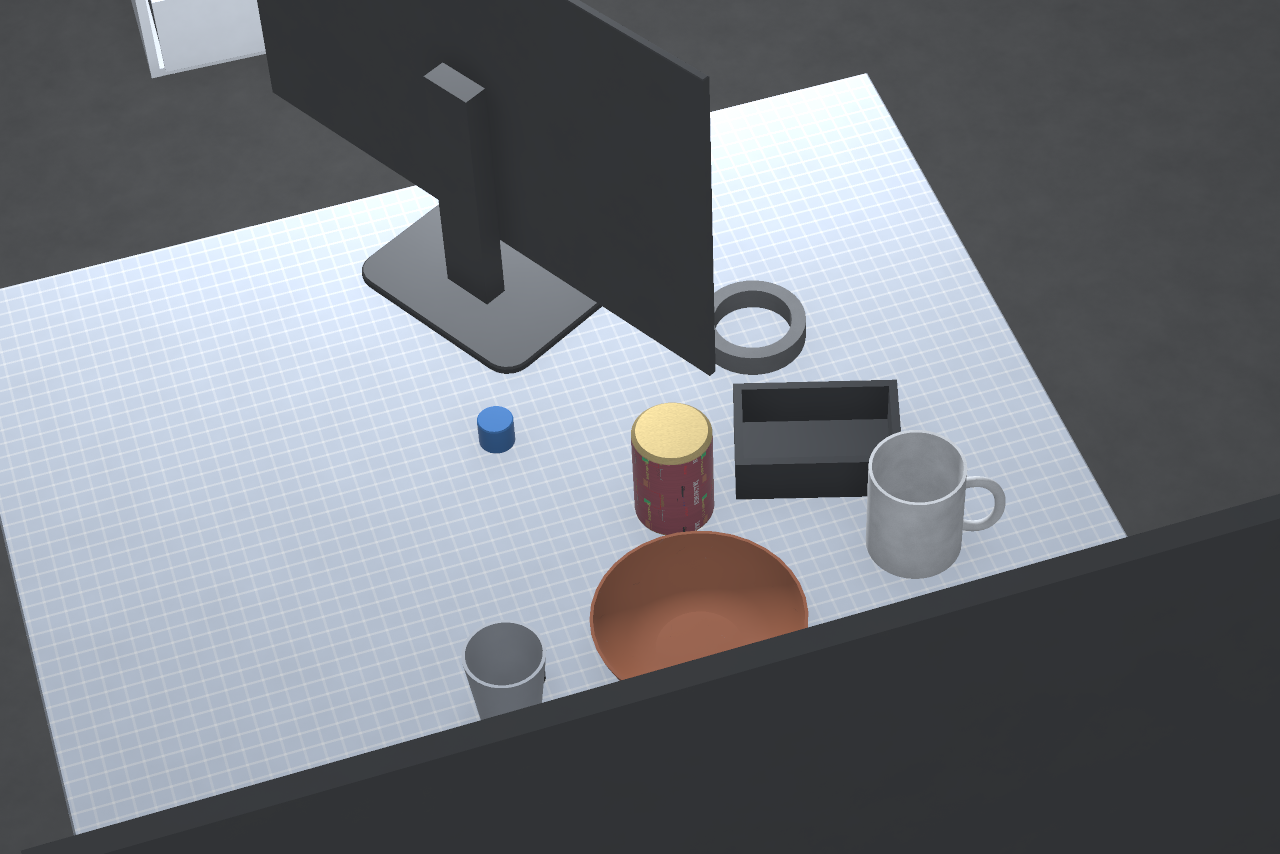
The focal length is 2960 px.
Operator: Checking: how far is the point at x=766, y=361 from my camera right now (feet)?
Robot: 9.3
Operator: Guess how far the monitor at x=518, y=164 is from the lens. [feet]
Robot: 9.1
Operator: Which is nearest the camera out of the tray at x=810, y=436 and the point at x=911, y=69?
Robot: tray at x=810, y=436
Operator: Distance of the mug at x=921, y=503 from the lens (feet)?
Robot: 8.6
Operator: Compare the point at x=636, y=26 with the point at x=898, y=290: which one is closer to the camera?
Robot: point at x=898, y=290
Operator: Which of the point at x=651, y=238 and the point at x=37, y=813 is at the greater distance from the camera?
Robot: point at x=37, y=813
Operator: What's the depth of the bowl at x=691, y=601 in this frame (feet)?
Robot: 8.8
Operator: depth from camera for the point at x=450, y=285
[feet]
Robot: 9.6
